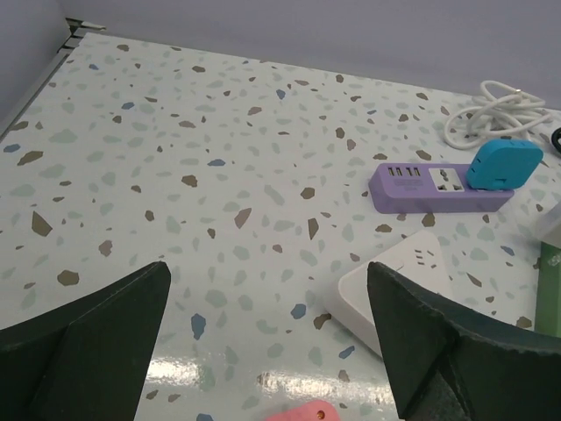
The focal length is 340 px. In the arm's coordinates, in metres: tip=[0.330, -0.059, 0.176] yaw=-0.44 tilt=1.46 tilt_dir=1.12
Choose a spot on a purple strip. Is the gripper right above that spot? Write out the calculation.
Purple strip: at (434, 186)
Going straight down, the gripper lands at: (252, 357)
Gap right in the picture ≈ 0.189 m
Gap up in the picture ≈ 0.174 m
Picture right, in the arm's axes = (cos(yaw), sin(yaw)) = (cos(-0.44), sin(-0.44)) = (0.905, -0.426)
Picture up, in the arm's axes = (-sin(yaw), cos(yaw)) = (0.426, 0.905)
Move = gap right * picture right + gap up * picture up = 0.189 * (0.905, -0.426) + 0.174 * (0.426, 0.905) = (0.245, 0.077) m
Target = tip + move = (0.330, -0.059) + (0.245, 0.077) = (0.575, 0.018) m
Length of the move = sqrt(0.245^2 + 0.077^2) = 0.257 m
Lined up (within 0.02 m)? 0.257 >= 0.02, so no
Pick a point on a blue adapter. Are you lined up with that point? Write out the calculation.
Blue adapter: at (501, 163)
Going straight down, the gripper lands at: (252, 357)
Gap right in the picture ≈ 0.244 m
Gap up in the picture ≈ 0.178 m
Picture right, in the arm's axes = (cos(yaw), sin(yaw)) = (cos(-0.44), sin(-0.44)) = (0.905, -0.426)
Picture up, in the arm's axes = (-sin(yaw), cos(yaw)) = (0.426, 0.905)
Move = gap right * picture right + gap up * picture up = 0.244 * (0.905, -0.426) + 0.178 * (0.426, 0.905) = (0.297, 0.057) m
Target = tip + move = (0.330, -0.059) + (0.297, 0.057) = (0.627, -0.002) m
Length of the move = sqrt(0.297^2 + 0.057^2) = 0.302 m
Lined up (within 0.02 m)? 0.302 >= 0.02, so no
